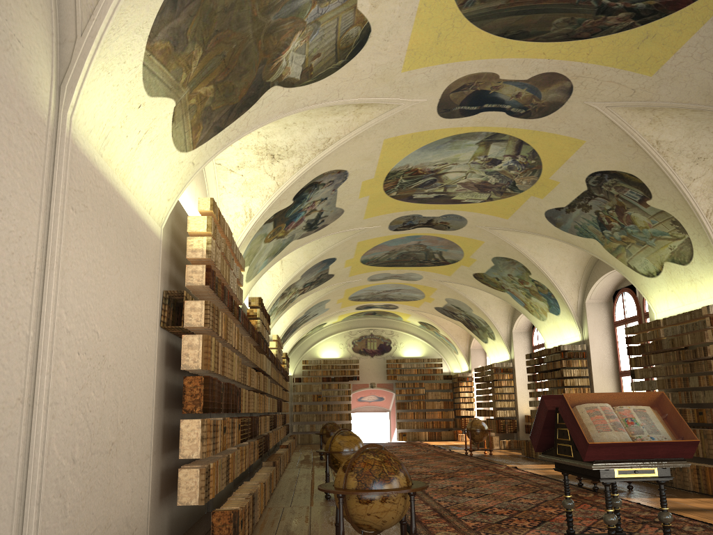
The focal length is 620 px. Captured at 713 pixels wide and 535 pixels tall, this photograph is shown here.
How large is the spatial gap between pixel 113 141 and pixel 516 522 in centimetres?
817

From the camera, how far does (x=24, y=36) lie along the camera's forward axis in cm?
440

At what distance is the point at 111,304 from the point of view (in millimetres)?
5975

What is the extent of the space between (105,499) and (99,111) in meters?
3.55

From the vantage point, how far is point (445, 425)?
36.5 meters

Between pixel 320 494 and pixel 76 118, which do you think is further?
pixel 320 494

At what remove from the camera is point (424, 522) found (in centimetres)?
1000

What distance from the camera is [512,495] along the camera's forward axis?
42.2 feet

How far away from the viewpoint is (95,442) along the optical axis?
18.2ft

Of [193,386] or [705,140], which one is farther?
[705,140]

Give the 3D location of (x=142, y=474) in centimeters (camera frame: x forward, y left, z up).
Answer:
(702, 244, -222)

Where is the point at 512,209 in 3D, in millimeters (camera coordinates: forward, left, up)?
(17223, -4361, 1966)

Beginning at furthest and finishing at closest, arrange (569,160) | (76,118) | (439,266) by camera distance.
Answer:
(439,266), (569,160), (76,118)

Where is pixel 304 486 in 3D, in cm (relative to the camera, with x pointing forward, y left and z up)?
(1539, 129, -515)

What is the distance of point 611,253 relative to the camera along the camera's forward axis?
16.7 metres

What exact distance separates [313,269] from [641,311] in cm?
1053

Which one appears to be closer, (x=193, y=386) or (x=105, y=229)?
(x=105, y=229)

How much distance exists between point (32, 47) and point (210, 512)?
9.41 m

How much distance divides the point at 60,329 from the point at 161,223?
3379mm

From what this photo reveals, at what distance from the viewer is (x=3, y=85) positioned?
4.09 m

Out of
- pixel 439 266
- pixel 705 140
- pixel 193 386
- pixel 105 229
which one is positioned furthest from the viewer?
pixel 439 266

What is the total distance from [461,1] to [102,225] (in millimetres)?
5815

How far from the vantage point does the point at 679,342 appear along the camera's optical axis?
13929 mm
